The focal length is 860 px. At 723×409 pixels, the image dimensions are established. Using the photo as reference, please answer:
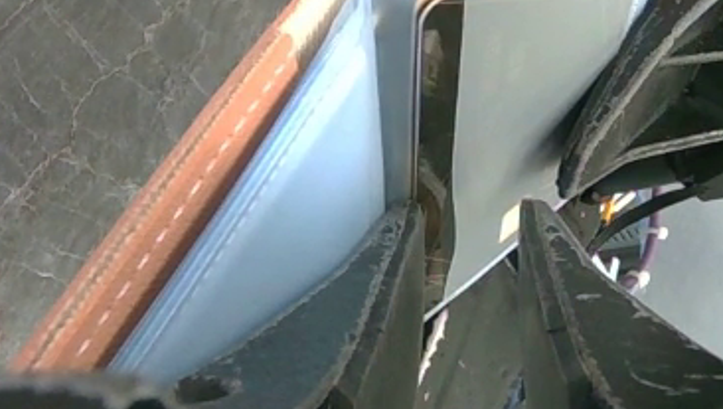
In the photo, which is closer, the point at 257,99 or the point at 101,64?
the point at 257,99

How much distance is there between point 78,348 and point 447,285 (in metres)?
0.082

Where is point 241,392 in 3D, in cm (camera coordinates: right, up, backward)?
(-1.0, -1.5, -7.5)

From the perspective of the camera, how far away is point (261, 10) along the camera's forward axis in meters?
0.317

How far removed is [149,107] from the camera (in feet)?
0.902

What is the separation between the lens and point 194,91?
0.289 meters

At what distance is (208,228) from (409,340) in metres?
0.034

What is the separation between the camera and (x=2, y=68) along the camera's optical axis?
0.241 m

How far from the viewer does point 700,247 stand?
2.029ft

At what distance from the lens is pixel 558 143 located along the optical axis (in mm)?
168

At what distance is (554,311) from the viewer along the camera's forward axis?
0.095 meters

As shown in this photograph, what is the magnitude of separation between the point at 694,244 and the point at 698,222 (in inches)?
0.86

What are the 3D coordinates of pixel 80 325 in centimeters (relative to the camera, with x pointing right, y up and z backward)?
(-3.1, -1.3, -10.3)

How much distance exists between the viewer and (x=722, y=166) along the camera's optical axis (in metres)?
0.384

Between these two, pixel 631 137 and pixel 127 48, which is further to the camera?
pixel 127 48

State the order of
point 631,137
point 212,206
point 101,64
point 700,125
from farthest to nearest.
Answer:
1. point 101,64
2. point 700,125
3. point 631,137
4. point 212,206

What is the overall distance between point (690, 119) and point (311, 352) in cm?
15.3

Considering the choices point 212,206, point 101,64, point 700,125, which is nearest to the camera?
point 212,206

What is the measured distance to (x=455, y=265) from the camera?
16.8 cm

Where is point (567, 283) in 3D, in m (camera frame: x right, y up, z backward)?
(0.025, -0.009, -0.102)

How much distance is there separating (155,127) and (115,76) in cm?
2.0

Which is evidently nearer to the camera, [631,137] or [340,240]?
[340,240]
